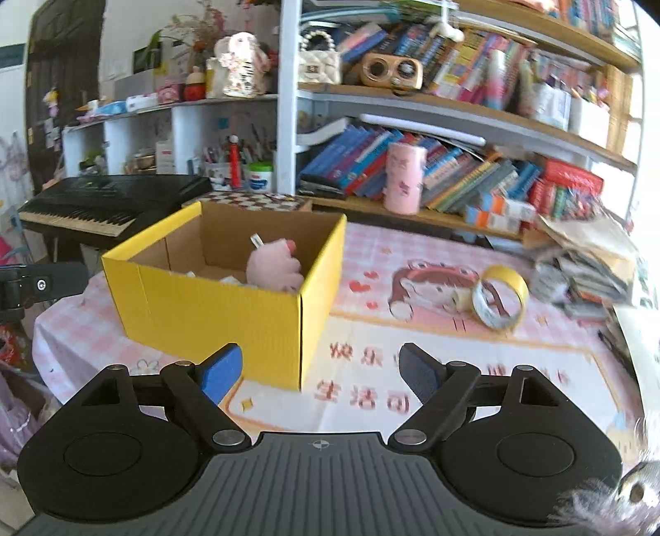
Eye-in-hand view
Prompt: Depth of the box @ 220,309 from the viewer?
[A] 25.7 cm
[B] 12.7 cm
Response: A

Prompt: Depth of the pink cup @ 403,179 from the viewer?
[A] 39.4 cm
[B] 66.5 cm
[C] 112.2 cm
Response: B

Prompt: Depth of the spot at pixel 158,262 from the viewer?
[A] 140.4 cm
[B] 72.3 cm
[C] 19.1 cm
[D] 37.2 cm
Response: D

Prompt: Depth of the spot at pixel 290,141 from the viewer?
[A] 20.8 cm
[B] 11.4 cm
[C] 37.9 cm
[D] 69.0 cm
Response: D

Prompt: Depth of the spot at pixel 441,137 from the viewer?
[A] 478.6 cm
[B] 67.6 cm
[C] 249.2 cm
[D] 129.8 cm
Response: B

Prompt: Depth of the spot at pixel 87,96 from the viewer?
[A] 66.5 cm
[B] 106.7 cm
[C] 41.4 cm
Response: B

